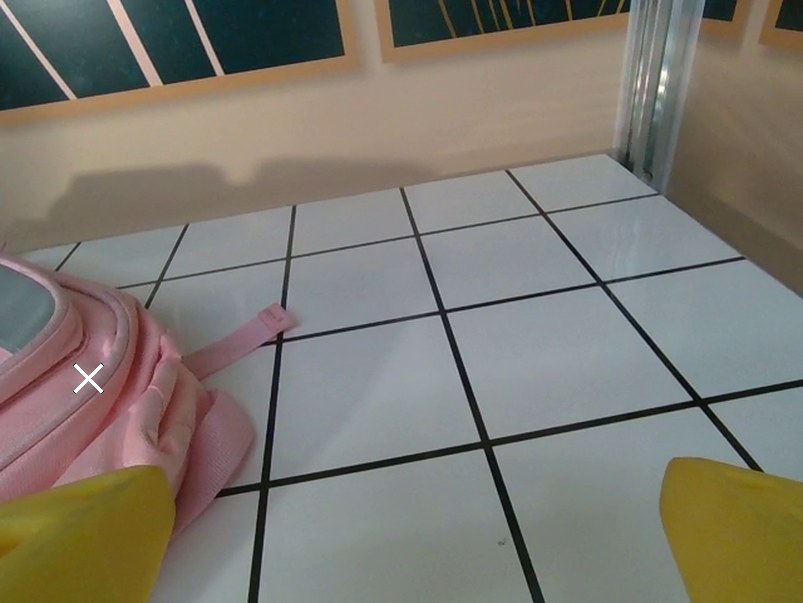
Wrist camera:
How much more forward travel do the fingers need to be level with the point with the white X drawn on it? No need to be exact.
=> 10 cm.
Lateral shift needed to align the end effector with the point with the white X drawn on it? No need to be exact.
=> Left 13 cm.
